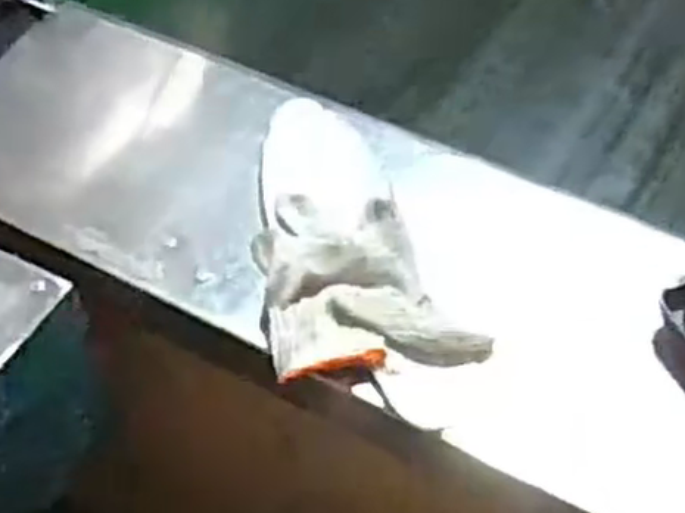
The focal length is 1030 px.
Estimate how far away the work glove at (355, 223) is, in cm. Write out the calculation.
Edges: (305, 97), (305, 377)
Real size ≈ 18.1 cm
Apparent size = 377 - 97 = 280 px
Distance = focal length × real size / apparent size = 1030 × 18.1 / 280 = 66.6 cm
